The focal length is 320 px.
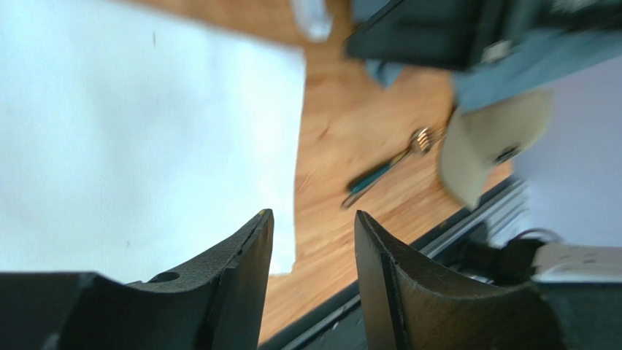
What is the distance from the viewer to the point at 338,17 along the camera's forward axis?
382 mm

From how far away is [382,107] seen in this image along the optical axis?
0.44m

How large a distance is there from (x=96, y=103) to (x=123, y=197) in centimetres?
7.6

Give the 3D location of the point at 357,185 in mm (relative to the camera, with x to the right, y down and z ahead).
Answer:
(53, 10, 411)

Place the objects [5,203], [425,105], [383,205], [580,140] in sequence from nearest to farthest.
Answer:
[5,203]
[383,205]
[425,105]
[580,140]

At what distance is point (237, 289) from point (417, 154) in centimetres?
45.6

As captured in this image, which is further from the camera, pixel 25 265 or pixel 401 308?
pixel 25 265

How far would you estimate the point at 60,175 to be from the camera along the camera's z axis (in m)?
0.23

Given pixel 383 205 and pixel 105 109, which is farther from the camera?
pixel 383 205

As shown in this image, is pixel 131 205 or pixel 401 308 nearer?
pixel 401 308

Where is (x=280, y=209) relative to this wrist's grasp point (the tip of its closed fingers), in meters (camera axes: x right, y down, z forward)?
(-0.038, 0.017, 0.201)

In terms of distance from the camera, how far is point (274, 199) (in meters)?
0.34

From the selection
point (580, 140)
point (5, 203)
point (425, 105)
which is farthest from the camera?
point (580, 140)

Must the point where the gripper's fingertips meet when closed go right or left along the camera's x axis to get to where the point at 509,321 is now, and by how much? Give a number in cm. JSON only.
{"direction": "right", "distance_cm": 2.3}

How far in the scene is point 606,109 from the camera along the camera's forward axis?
60.6 centimetres

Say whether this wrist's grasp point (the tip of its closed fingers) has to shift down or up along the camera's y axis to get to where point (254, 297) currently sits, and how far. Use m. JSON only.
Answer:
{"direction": "down", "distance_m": 0.020}

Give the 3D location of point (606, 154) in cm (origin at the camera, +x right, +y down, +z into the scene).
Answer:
(58.5, -4.8, 62.9)

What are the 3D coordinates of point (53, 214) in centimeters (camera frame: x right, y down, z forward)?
(-19.5, 2.7, 23.1)

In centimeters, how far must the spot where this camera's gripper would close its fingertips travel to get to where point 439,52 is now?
12.3

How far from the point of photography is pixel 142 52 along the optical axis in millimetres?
259

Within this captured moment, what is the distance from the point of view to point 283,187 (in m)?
0.35

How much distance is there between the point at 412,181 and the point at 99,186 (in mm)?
405

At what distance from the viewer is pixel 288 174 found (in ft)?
1.16

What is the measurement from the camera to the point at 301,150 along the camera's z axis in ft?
1.19

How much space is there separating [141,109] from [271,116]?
123mm

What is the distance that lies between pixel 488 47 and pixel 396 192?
31.1 centimetres

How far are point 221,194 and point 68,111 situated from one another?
135mm
